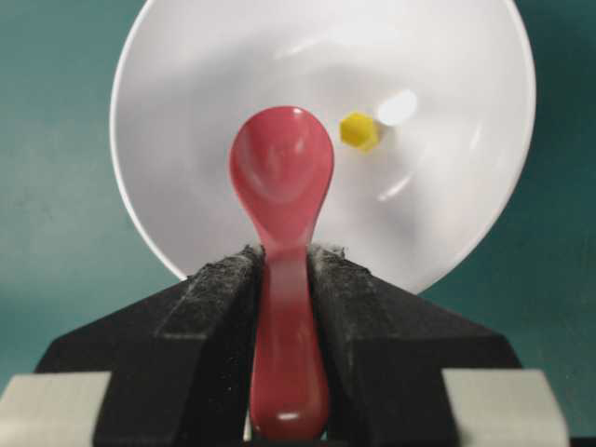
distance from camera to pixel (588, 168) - 244 mm
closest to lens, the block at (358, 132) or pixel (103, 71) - the block at (358, 132)
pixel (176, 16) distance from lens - 242 mm
